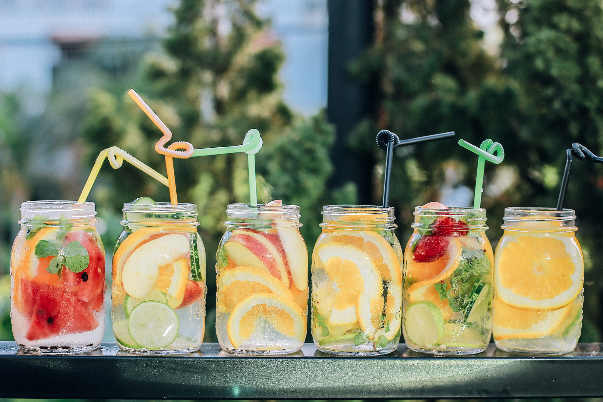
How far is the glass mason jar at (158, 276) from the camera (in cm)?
107.0
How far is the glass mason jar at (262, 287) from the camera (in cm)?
107.3
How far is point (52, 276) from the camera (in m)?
1.067
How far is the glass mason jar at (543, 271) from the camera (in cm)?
108.7
